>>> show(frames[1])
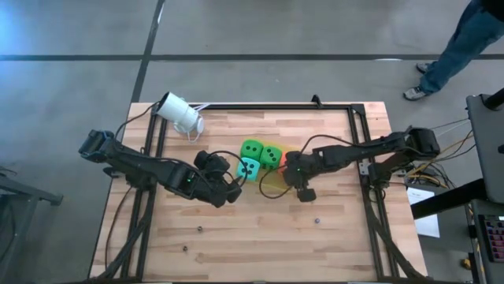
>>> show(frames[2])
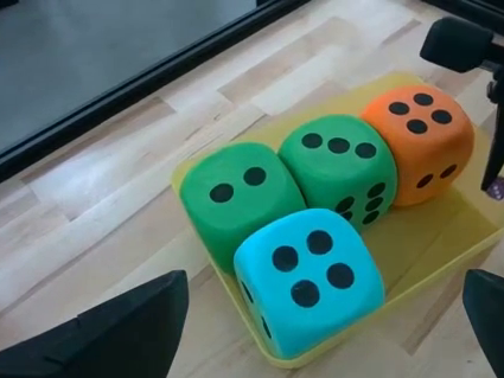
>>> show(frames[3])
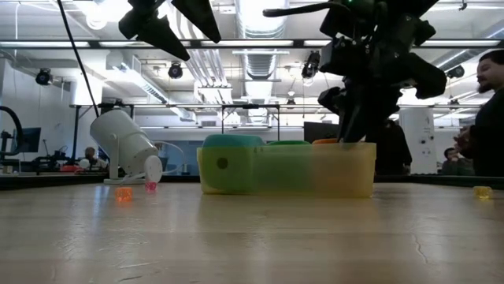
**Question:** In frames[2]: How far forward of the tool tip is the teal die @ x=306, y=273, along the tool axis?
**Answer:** 114 millimeters

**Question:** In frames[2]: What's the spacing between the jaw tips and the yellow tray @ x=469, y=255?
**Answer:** 263 millimeters

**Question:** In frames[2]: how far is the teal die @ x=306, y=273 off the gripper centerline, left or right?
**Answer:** Left 3 millimeters

